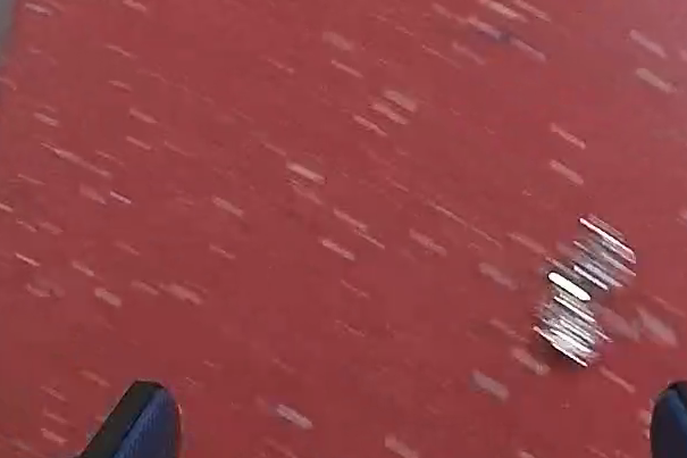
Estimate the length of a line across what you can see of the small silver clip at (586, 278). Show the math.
Actual span ≈ 3.4 cm
Edge pixels: (558, 354), (607, 226)
Apparent span = sqrt((607 - 558)^2 + (354 - 226)^2) = 137 px
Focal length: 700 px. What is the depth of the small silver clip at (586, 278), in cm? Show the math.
Distance from the camera = focal length * actual span / apparent span = 700 * 3.4 / 137 = 17.4 cm
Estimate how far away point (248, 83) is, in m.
0.217
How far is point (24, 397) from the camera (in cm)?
23.5
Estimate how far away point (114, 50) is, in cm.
24.7
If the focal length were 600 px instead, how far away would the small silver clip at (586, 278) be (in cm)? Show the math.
Distance from the camera = focal length * actual span / apparent span = 600 * 3.4 / 137 = 14.9 cm
